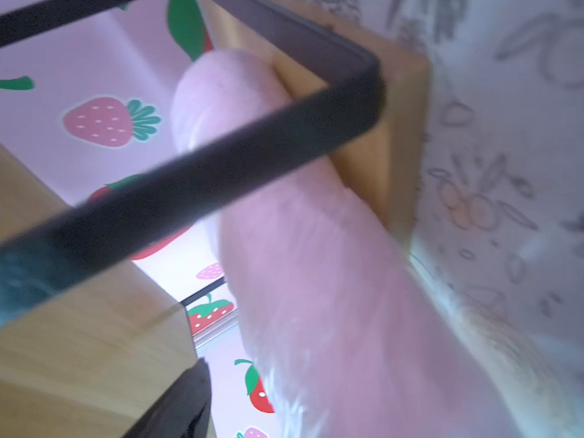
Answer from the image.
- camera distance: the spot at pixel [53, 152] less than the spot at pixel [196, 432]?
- no
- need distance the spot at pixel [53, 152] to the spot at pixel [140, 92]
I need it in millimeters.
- around 117 mm
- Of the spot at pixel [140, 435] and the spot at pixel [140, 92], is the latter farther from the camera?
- yes
